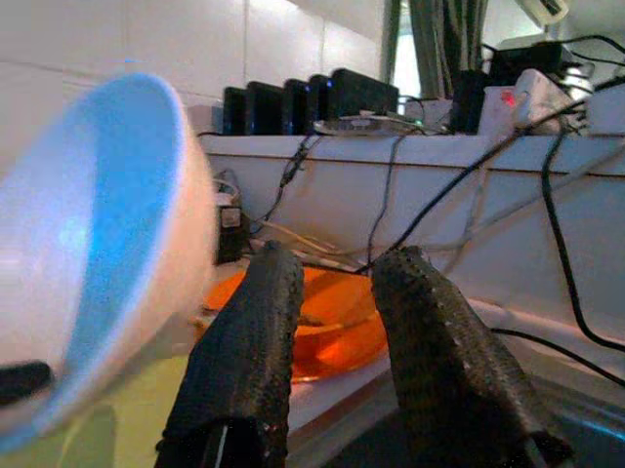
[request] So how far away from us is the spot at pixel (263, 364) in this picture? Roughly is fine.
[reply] About 6 cm
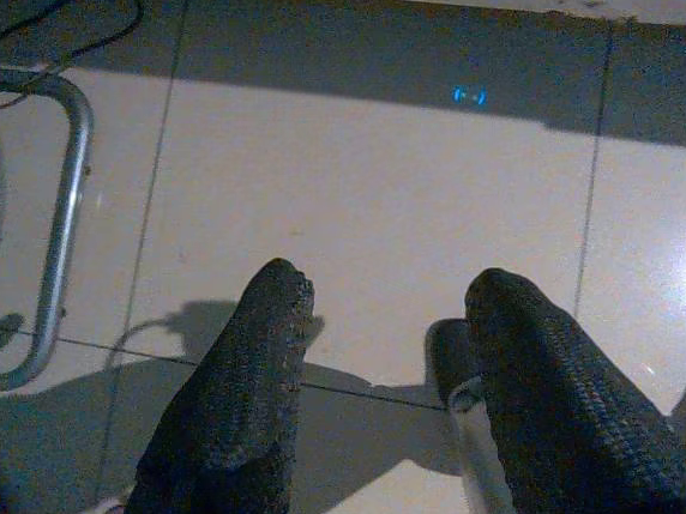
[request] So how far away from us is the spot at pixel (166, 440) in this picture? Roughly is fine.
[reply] About 6 cm
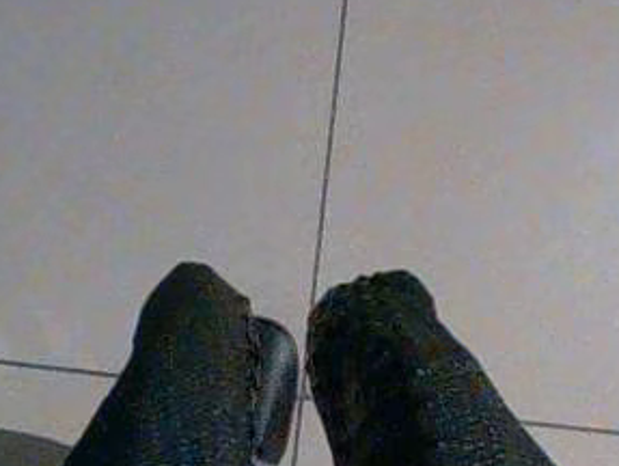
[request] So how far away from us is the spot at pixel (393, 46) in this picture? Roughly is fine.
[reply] About 65 cm
